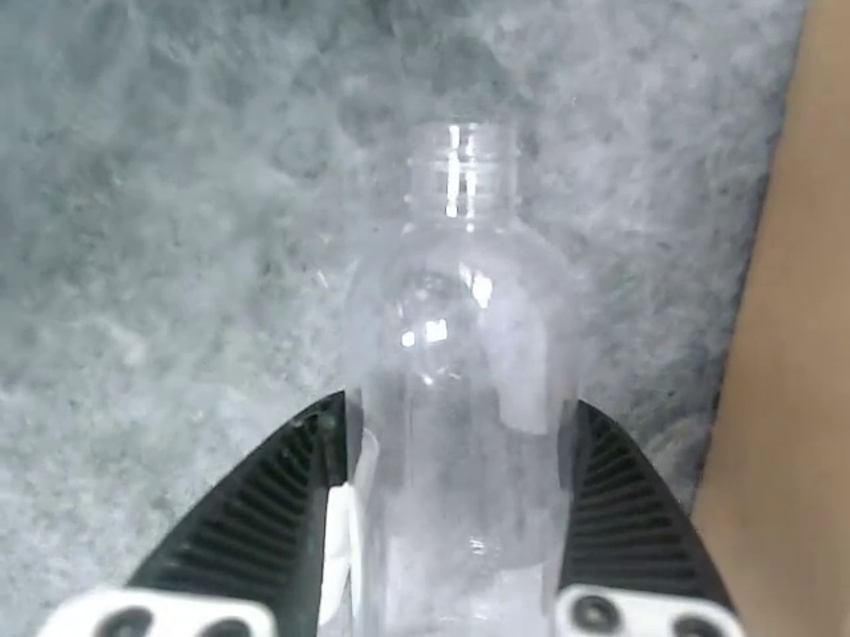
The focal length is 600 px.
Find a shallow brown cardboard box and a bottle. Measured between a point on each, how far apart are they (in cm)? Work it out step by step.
Shallow brown cardboard box: at (772, 516), depth: about 11.5 cm
Bottle: at (461, 365), depth: about 11.9 cm
Offset in the image plane: about 6.6 cm
Depth offset = 11.9 - 11.5 = 0.4 cm
Distance = sqrt(offset in the image plane^2 + depth offset^2) = sqrt(6.6^2 + 0.4^2) = 6.6 cm
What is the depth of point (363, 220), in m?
0.12
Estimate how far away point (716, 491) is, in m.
0.14
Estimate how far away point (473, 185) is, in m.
0.11
